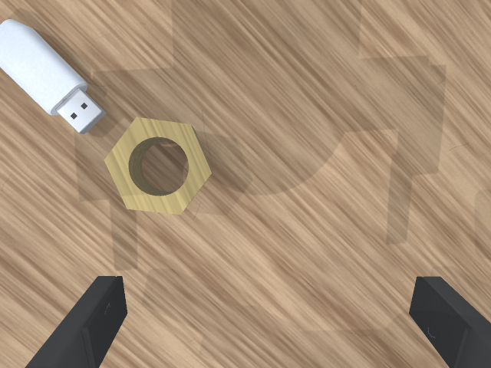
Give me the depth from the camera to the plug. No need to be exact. Estimated at 10 cm.
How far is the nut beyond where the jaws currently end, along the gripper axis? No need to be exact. Close to 1 cm.
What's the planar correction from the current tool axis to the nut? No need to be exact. 5 cm left and 4 cm up.
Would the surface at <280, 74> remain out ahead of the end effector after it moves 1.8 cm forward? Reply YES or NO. YES
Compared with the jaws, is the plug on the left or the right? From what I can see, left.
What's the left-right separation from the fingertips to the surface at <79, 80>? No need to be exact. Probably 7 cm left.
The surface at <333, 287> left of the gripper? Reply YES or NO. NO
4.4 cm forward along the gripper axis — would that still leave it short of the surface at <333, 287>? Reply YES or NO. NO
